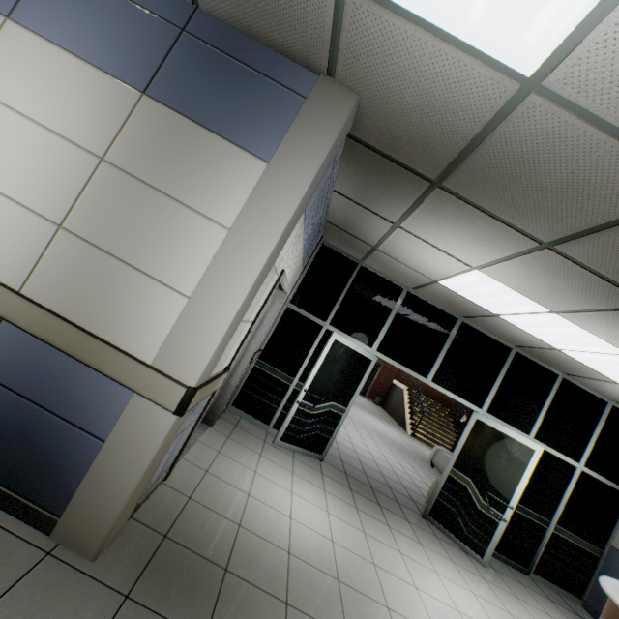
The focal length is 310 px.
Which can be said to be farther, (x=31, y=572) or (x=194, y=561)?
(x=194, y=561)

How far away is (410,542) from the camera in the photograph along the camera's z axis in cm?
412

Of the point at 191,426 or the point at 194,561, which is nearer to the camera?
the point at 194,561

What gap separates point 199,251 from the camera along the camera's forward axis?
1954 mm

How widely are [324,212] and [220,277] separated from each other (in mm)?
2211

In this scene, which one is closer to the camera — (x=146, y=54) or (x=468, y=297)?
(x=146, y=54)

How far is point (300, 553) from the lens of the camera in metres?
2.80

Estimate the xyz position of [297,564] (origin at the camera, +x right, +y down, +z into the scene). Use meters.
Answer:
(-0.10, 2.19, 2.66)

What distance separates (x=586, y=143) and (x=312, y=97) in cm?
154

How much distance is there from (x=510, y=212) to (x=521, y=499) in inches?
212

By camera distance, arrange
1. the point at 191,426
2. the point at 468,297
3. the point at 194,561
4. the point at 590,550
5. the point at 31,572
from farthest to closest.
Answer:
the point at 590,550 → the point at 468,297 → the point at 191,426 → the point at 194,561 → the point at 31,572

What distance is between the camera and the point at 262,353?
17.3 ft

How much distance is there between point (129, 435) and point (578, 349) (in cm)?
509

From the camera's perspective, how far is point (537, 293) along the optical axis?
10.6 ft

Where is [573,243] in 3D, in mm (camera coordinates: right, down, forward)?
(1928, -485, 2264)

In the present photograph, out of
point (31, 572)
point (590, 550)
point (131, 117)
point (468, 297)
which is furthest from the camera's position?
point (590, 550)

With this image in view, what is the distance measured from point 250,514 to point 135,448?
165 centimetres

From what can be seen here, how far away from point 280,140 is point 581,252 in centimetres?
234

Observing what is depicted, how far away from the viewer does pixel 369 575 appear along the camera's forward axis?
3.02m

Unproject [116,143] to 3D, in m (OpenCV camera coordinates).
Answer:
(-1.23, -1.06, 1.97)

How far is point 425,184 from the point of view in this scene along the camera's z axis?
251 centimetres

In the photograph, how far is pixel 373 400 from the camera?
717 inches

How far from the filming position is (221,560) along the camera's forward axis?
2.29 m
